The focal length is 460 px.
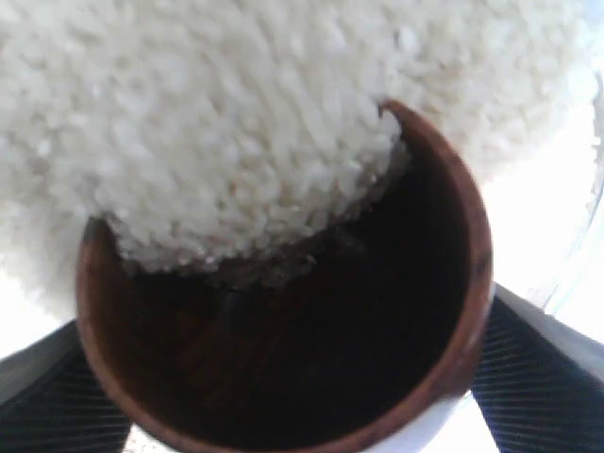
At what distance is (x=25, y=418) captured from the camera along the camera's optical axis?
0.073 meters

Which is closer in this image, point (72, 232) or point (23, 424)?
point (23, 424)

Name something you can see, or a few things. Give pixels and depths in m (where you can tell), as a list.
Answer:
- wooden cup (470,284)
- rice (235,114): 0.096 m

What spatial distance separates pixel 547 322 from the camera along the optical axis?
0.089 metres

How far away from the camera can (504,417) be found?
0.100 m

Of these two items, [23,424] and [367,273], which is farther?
[367,273]

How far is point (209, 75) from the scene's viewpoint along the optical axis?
0.094 m

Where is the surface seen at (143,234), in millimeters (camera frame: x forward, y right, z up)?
(101, -34, -6)

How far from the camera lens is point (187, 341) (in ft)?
0.364

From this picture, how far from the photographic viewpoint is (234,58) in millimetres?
94

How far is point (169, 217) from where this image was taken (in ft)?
0.331

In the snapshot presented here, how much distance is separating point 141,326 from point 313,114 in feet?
0.194

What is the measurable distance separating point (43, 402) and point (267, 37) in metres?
0.077

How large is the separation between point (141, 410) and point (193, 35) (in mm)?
70

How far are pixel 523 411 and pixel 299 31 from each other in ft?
0.287

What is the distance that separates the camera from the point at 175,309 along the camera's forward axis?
11.2 cm

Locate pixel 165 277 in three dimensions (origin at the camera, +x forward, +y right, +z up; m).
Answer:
(0.112, -0.032, -0.017)
